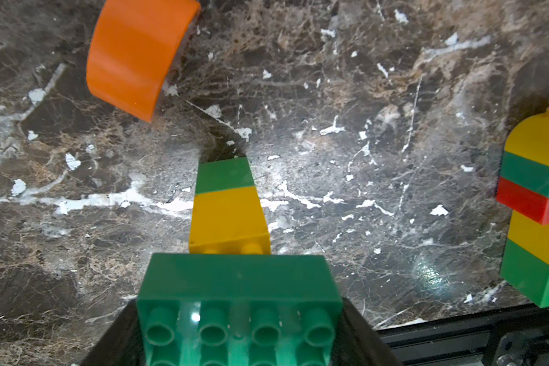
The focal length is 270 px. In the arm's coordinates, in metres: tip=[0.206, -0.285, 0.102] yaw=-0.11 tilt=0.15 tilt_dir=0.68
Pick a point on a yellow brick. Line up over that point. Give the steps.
Yellow brick: pixel (229, 227)
Where the gripper would land: (235, 314)
Error right in the picture ≈ 0.000 m
Error up in the picture ≈ 0.018 m
Picture right, in the arm's axes = (cos(yaw), sin(yaw)) = (cos(-0.11), sin(-0.11)) = (0.994, -0.110)
Picture up, in the arm's axes = (-sin(yaw), cos(yaw)) = (0.110, 0.994)
Move = error right · picture right + error up · picture up = 0.000 · (0.994, -0.110) + 0.018 · (0.110, 0.994) = (0.002, 0.018) m
New position = tip + move = (0.206, -0.285) + (0.002, 0.018) = (0.208, -0.267) m
Distance to move = √(0.002² + 0.018²) = 0.018 m
Lined up already (within 0.02 m)? 0.018 < 0.02, so yes
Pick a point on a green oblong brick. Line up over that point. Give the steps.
Green oblong brick: pixel (226, 174)
Where the gripper would land: (235, 314)
Error right in the picture ≈ 0.003 m
Error up in the picture ≈ 0.021 m
Picture right, in the arm's axes = (cos(yaw), sin(yaw)) = (cos(-0.11), sin(-0.11)) = (0.994, -0.110)
Picture up, in the arm's axes = (-sin(yaw), cos(yaw)) = (0.110, 0.994)
Move = error right · picture right + error up · picture up = 0.003 · (0.994, -0.110) + 0.021 · (0.110, 0.994) = (0.005, 0.021) m
New position = tip + move = (0.206, -0.285) + (0.005, 0.021) = (0.211, -0.264) m
Distance to move = √(0.005² + 0.021²) = 0.022 m
Lined up already (within 0.02 m)? 0.022 ≥ 0.02, so no
